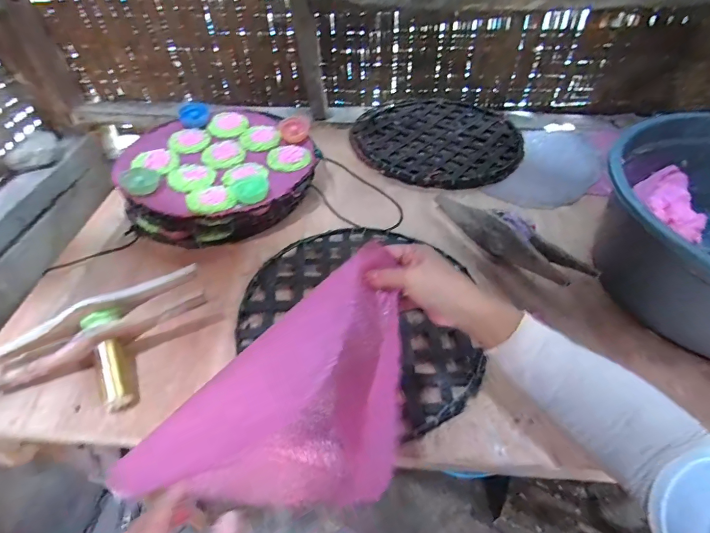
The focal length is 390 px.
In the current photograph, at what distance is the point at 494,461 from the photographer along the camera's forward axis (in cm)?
45.6

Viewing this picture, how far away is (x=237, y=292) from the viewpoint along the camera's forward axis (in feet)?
2.047

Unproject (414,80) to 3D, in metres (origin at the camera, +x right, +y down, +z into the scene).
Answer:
(0.154, -0.485, 1.021)

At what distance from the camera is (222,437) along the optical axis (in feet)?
1.405

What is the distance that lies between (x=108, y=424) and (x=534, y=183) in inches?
32.89

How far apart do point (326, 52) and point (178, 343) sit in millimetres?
822

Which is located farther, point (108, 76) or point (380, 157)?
point (108, 76)

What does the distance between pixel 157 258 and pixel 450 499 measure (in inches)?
43.48

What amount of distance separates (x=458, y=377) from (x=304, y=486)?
232 millimetres

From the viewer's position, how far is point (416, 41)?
96.4 cm

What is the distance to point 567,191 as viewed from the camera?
2.602 ft

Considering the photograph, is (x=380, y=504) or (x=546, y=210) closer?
(x=546, y=210)

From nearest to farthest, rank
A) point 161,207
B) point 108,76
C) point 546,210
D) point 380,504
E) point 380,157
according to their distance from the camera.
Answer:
1. point 161,207
2. point 546,210
3. point 380,157
4. point 108,76
5. point 380,504

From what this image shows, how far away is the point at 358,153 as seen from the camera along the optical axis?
0.863 metres

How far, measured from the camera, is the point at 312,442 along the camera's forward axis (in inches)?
18.02

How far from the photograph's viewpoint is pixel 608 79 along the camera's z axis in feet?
3.498

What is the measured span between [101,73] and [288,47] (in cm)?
53.3

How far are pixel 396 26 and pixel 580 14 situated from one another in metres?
0.403

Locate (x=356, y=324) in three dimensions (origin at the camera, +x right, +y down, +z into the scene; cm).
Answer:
(0.2, 6.2, 42.2)

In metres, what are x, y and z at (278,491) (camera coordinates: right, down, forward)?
(-0.090, 0.266, 0.463)

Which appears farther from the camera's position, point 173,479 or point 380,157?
point 380,157

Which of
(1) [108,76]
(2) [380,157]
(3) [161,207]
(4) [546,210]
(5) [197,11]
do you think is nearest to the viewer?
(3) [161,207]

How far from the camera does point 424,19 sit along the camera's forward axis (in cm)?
92.7
